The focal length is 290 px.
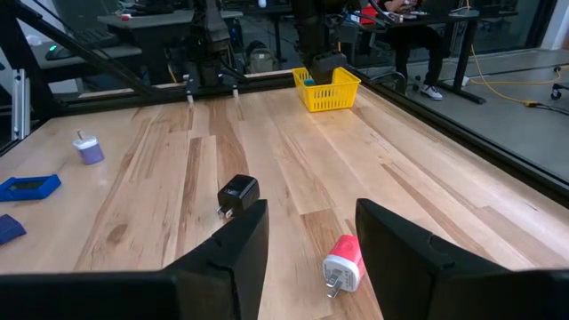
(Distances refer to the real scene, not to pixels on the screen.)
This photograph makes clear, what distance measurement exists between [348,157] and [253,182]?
0.167 meters

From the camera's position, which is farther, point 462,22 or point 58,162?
point 462,22

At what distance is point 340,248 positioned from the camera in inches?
9.31

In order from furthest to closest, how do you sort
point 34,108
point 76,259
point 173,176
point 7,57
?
point 34,108 → point 7,57 → point 173,176 → point 76,259

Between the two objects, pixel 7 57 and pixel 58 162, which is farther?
pixel 7 57

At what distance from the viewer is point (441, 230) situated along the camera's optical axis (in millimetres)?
289

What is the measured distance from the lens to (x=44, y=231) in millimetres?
326

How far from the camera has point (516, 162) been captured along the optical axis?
36.2cm

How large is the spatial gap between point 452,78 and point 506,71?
46.13 inches

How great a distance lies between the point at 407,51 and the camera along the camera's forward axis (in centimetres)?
320.2

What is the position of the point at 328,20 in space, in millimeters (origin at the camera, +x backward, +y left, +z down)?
(-512, -71, -252)

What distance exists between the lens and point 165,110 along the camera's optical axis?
0.678 metres

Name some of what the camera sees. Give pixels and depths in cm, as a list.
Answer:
- black adapter [236,195]: 30.9 cm
- red-and-white plug [342,263]: 22.1 cm

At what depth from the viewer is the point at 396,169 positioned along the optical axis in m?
0.392

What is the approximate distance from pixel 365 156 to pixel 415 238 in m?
0.365

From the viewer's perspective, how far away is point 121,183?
40.7cm

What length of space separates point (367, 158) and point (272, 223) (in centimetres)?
18.7

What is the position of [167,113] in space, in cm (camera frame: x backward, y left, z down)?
(-65.9, 27.9, -11.0)
